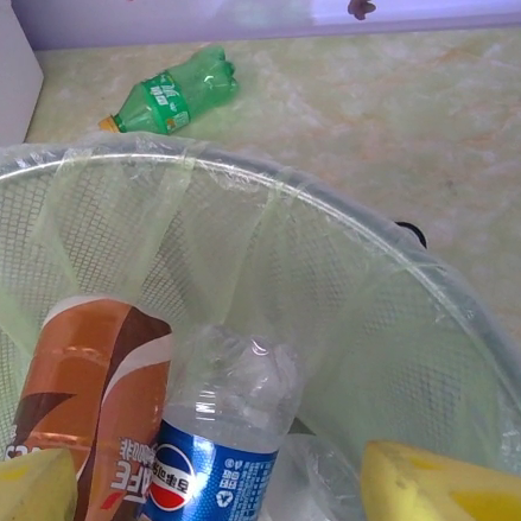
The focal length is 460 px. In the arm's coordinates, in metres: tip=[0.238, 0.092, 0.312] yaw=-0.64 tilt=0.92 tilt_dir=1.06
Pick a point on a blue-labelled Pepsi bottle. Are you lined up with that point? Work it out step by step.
Blue-labelled Pepsi bottle: pixel (223, 464)
Spot straight below the gripper: (268, 495)
Gap right in the image ≈ -0.016 m
Gap up in the image ≈ 0.011 m
Image right, in the arm's axes = (cos(yaw), sin(yaw)) = (cos(-0.64), sin(-0.64)) = (0.802, -0.597)
Image up, in the arm's axes = (-sin(yaw), cos(yaw)) = (0.597, 0.802)
Move = gap right × image right + gap up × image up = -0.016 × (0.802, -0.597) + 0.011 × (0.597, 0.802) = (-0.006, 0.018) m
New position = tip + move = (0.238, 0.092) + (-0.006, 0.018) = (0.232, 0.110) m
Length of the move = √((-0.006)² + 0.018²) = 0.019 m
Lined up (within 0.02 m)? 0.019 < 0.02, so yes
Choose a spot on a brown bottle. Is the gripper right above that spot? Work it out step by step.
Brown bottle: pixel (81, 393)
Spot straight below the gripper: (268, 495)
Gap right in the image ≈ -0.062 m
Gap up in the image ≈ 0.033 m
Image right, in the arm's axes = (cos(yaw), sin(yaw)) = (cos(-0.64), sin(-0.64)) = (0.802, -0.597)
Image up, in the arm's axes = (-sin(yaw), cos(yaw)) = (0.597, 0.802)
Move = gap right × image right + gap up × image up = -0.062 × (0.802, -0.597) + 0.033 × (0.597, 0.802) = (-0.030, 0.063) m
New position = tip + move = (0.238, 0.092) + (-0.030, 0.063) = (0.208, 0.155) m
Length of the move = √((-0.030)² + 0.063²) = 0.070 m
Lined up (within 0.02 m)? 0.070 ≥ 0.02, so no
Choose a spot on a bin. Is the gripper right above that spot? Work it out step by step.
Bin: pixel (217, 178)
Spot straight below the gripper: (268, 495)
Gap right in the image ≈ -0.002 m
Gap up in the image ≈ 0.091 m
Image right, in the arm's axes = (cos(yaw), sin(yaw)) = (cos(-0.64), sin(-0.64)) = (0.802, -0.597)
Image up, in the arm's axes = (-sin(yaw), cos(yaw)) = (0.597, 0.802)
Move = gap right × image right + gap up × image up = -0.002 × (0.802, -0.597) + 0.091 × (0.597, 0.802) = (0.053, 0.074) m
New position = tip + move = (0.238, 0.092) + (0.053, 0.074) = (0.291, 0.166) m
Length of the move = √(0.053² + 0.074²) = 0.091 m
Lined up (within 0.02 m)? 0.091 ≥ 0.02, so no
